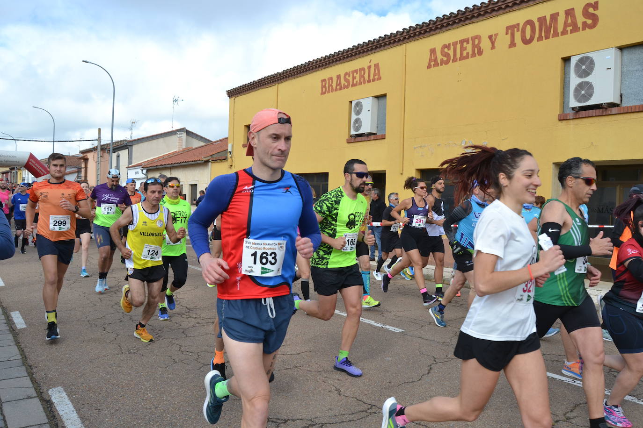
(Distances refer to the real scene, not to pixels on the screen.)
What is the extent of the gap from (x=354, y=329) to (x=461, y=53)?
422 inches

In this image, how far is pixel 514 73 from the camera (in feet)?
39.8

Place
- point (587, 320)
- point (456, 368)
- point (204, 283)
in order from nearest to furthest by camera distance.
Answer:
point (587, 320)
point (456, 368)
point (204, 283)

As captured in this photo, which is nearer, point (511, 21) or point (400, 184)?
point (511, 21)

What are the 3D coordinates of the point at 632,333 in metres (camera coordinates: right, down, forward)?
(2.19, 0.85, 3.50)

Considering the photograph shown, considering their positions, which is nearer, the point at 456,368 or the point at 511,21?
the point at 456,368

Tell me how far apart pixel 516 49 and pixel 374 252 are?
21.3 ft

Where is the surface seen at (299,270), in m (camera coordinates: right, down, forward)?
(-0.33, 0.87, 7.55)

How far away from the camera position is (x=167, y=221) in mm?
6141

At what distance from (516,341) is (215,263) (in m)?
1.61

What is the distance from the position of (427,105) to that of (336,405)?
38.3 ft

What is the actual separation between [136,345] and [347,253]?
102 inches

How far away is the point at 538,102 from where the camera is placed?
38.4ft

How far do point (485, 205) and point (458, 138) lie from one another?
7.68 meters

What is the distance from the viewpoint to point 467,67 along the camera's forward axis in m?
13.1

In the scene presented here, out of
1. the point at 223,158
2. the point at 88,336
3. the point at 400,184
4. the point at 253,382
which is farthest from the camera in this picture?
the point at 223,158

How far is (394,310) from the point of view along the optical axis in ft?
25.0

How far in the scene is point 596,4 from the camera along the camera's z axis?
35.0 feet

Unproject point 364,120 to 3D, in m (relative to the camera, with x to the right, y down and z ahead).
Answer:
(1.40, -3.08, 16.25)

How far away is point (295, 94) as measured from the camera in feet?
63.5

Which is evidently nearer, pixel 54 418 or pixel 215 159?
pixel 54 418

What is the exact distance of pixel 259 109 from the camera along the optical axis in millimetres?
21219

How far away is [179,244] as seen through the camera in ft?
22.8
